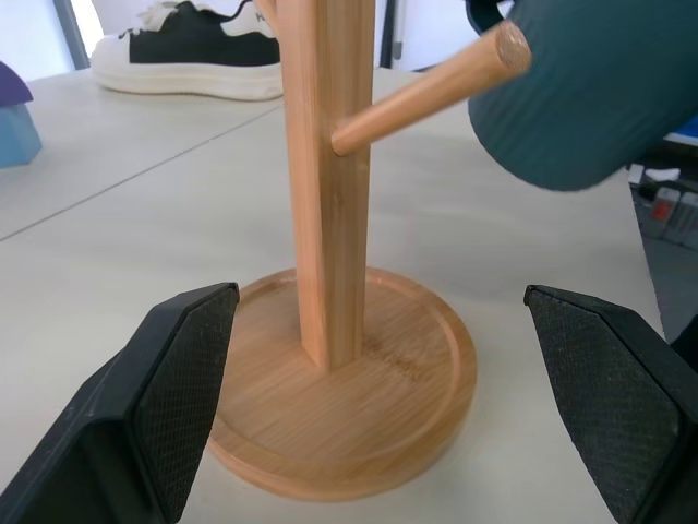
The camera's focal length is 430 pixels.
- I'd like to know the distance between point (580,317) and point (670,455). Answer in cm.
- Roughly 2.5 cm.
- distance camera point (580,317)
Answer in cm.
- Roughly 7.8 cm.
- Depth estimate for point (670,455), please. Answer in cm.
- Roughly 6.0 cm.
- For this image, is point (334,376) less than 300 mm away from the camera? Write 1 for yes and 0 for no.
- 1
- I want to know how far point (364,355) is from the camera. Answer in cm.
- Roughly 19.2 cm.
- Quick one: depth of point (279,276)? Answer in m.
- Roughly 0.235 m.
